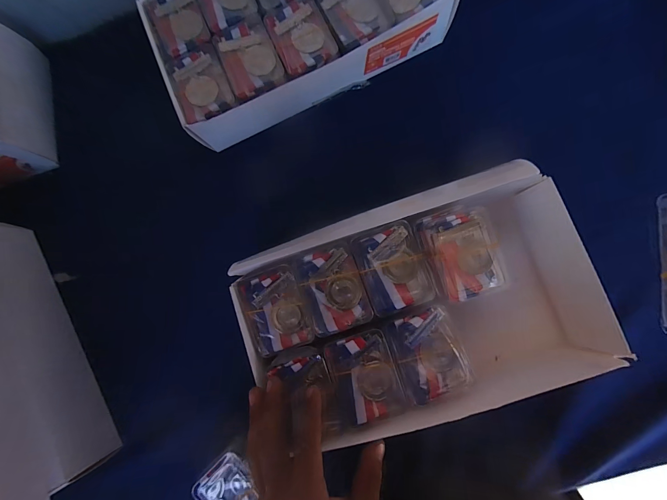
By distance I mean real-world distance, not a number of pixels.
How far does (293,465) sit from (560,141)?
1.411 ft

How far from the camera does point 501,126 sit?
37.7cm

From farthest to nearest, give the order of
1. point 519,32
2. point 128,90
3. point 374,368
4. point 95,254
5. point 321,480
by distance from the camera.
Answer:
point 128,90, point 95,254, point 519,32, point 374,368, point 321,480

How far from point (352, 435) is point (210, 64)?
395 mm

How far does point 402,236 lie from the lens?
0.283 meters

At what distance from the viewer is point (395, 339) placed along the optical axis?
275mm

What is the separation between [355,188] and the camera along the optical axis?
46.4cm

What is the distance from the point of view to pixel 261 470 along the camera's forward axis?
0.234m

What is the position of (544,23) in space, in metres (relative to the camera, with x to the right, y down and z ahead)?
(0.244, -0.261, 0.351)

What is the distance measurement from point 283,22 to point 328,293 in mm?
284

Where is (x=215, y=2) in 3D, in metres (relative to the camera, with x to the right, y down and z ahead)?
(-0.125, -0.264, 0.324)

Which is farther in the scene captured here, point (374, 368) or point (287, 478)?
point (374, 368)

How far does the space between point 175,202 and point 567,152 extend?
0.598 meters

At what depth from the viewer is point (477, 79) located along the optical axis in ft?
1.218

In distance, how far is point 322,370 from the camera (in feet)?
0.902

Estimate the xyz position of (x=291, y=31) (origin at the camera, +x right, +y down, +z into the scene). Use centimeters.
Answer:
(-4.4, -22.9, 31.8)

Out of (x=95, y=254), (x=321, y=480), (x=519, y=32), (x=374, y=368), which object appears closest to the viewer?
(x=321, y=480)

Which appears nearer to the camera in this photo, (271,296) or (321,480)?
(321,480)

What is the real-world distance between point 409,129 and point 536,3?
0.622ft

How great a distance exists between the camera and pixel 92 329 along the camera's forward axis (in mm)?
383

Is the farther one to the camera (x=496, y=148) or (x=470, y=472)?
(x=496, y=148)

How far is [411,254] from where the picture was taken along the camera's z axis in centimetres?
28.2

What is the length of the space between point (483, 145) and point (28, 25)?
59.5 cm
